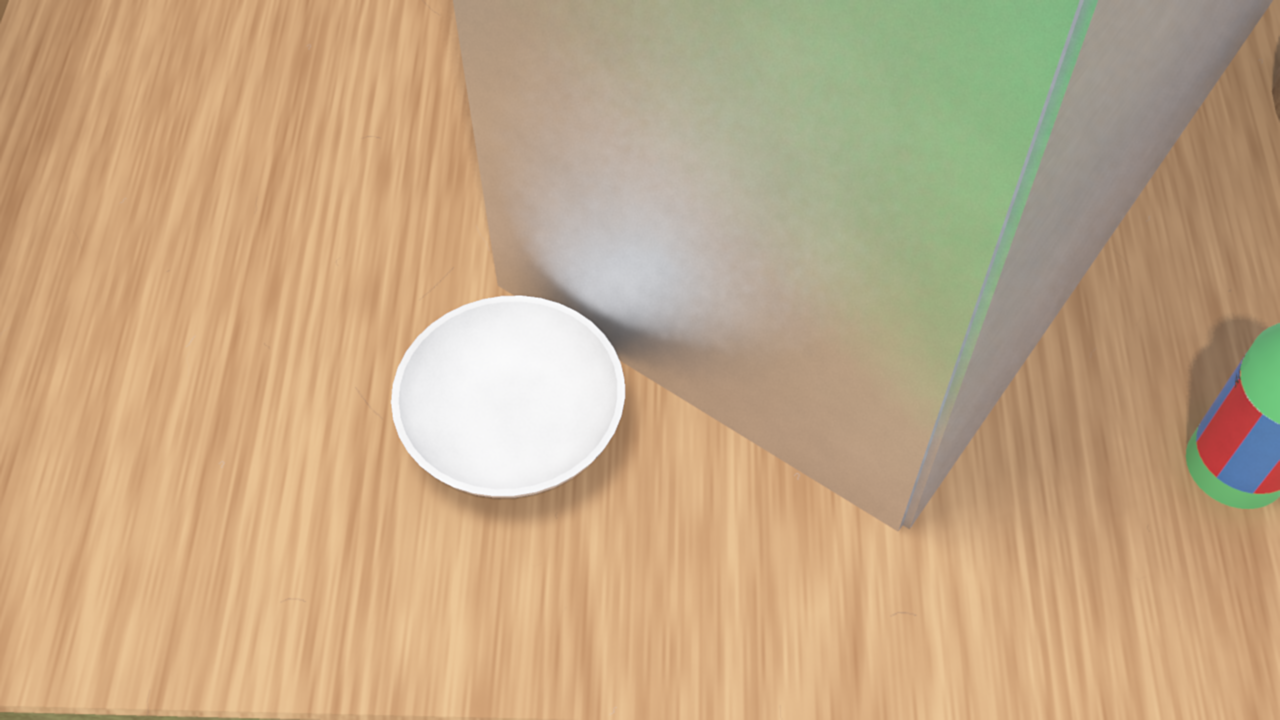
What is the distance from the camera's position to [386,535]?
0.625m

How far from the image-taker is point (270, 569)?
24.28 inches

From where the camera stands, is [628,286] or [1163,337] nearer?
[628,286]

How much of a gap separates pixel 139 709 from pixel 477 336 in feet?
0.714

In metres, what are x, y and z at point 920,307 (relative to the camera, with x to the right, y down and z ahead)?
(0.098, -0.018, 0.496)

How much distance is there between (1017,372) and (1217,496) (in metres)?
0.103

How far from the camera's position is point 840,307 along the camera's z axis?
20.72 inches

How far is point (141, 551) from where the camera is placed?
0.622 meters

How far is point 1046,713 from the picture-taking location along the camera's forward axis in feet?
1.905

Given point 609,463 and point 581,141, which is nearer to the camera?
point 581,141

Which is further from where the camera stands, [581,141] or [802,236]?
[581,141]

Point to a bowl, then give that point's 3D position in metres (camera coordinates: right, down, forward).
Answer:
(508, 396), at (-0.061, 0.017, 0.658)

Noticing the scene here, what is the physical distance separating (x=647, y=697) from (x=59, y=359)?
0.325m

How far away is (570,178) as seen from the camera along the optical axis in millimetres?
580

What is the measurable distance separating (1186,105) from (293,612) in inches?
19.01

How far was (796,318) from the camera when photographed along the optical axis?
0.550 meters

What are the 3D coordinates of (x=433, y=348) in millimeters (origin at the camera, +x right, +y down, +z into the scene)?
(-95, -5, 655)

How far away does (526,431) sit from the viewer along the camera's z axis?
2.126 ft
